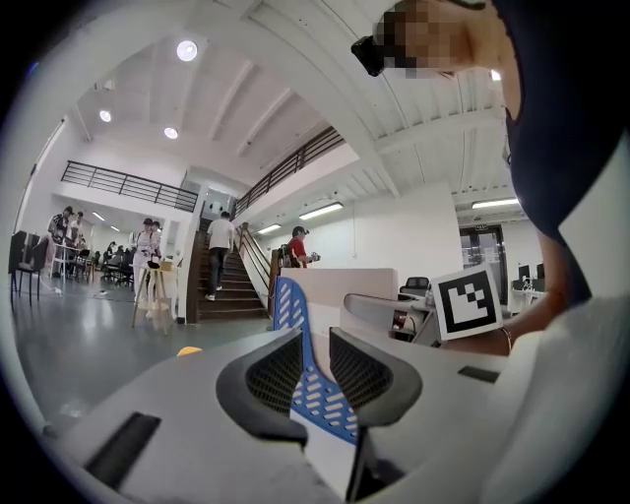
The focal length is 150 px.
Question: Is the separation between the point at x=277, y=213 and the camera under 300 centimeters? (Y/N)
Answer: N

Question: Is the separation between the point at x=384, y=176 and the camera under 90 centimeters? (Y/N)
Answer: N

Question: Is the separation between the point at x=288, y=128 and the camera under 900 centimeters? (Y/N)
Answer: Y

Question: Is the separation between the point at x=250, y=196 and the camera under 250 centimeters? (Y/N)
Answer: N

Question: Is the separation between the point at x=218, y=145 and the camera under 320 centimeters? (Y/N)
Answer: N

